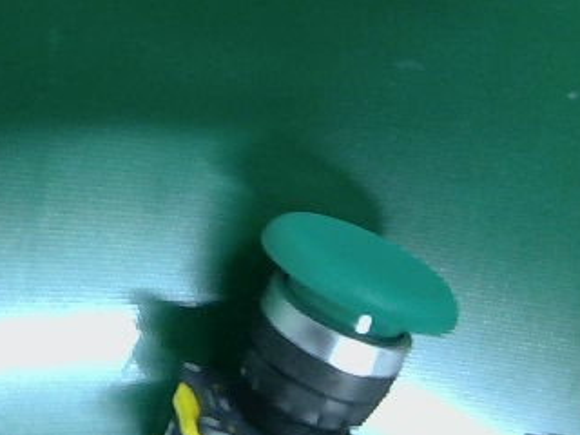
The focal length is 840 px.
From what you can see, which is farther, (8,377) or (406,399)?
(406,399)

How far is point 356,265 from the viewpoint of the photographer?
15.4 centimetres

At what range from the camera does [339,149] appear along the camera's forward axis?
16.7 centimetres

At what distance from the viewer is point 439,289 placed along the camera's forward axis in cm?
16.0

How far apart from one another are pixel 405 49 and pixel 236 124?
0.04 m

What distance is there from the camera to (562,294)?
0.621 feet

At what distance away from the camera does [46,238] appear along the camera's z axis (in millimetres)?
155

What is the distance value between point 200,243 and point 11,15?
5.6 cm

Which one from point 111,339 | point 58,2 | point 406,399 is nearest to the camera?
point 58,2

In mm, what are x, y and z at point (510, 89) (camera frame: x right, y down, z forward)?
(44, -26, 172)

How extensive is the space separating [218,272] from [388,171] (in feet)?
0.13

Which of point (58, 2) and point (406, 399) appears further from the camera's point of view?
point (406, 399)

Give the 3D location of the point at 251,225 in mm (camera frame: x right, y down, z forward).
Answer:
(-8, 2, 166)

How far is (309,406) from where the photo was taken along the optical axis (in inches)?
6.04

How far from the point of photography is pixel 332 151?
0.17 m

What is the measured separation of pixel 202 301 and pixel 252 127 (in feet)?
0.12

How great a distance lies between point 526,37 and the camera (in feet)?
0.56

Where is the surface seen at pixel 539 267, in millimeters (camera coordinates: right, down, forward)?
(52, 10, 186)

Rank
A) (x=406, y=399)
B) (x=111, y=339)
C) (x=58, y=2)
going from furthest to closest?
(x=406, y=399) → (x=111, y=339) → (x=58, y=2)

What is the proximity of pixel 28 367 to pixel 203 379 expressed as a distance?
0.113 feet

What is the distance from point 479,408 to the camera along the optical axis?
19.2 centimetres

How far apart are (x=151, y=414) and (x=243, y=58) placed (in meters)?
0.07
